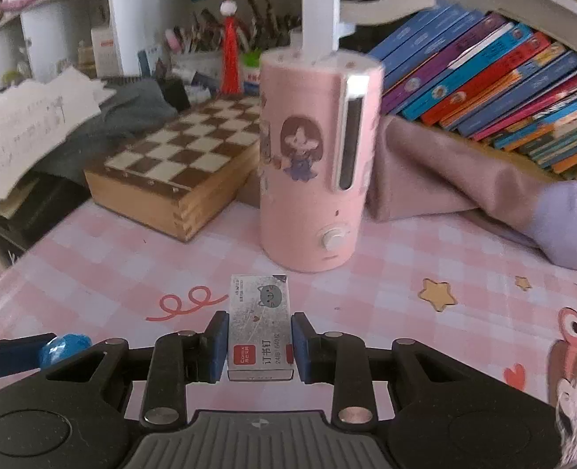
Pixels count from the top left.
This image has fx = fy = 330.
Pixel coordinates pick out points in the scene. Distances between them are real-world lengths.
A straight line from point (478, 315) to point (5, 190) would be 53.0 cm long.
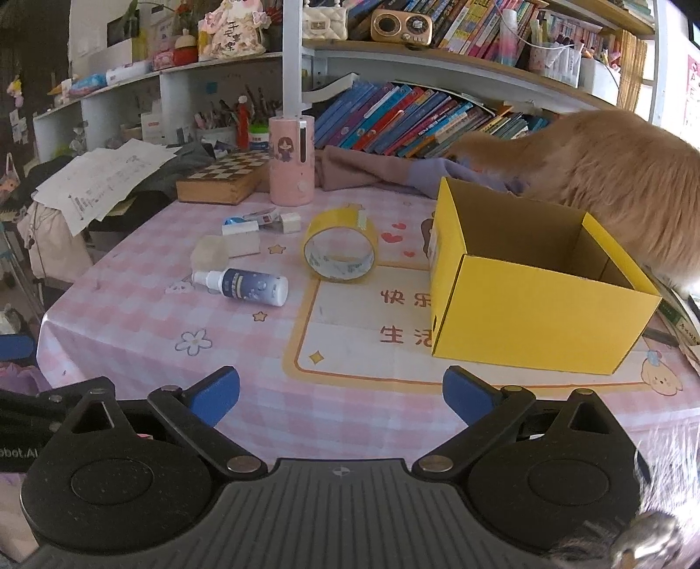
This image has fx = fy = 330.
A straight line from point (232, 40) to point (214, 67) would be 37.4 cm long.
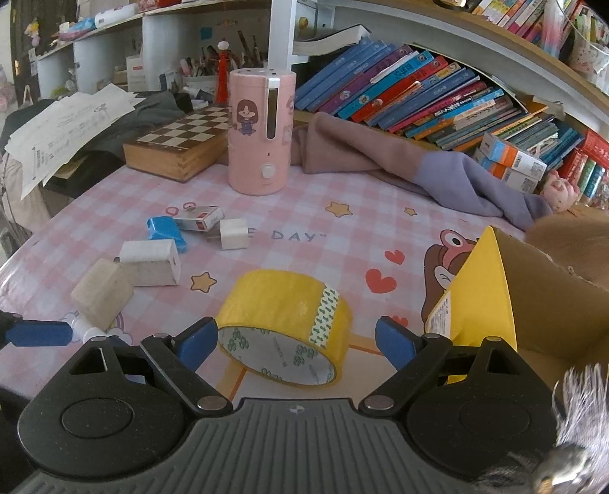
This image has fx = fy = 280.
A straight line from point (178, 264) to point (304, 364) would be 15.2 cm long.
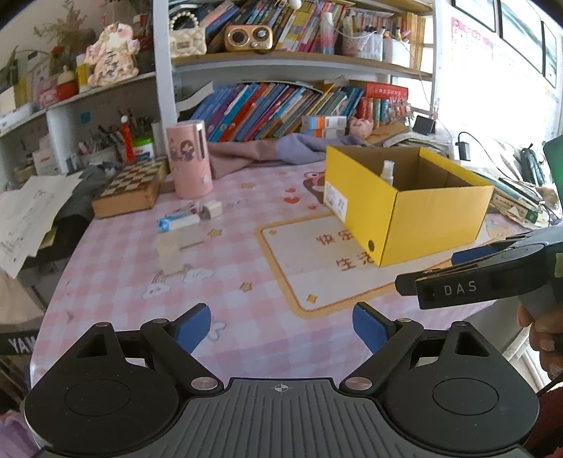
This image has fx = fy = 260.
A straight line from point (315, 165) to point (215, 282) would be 49.5 cm long.
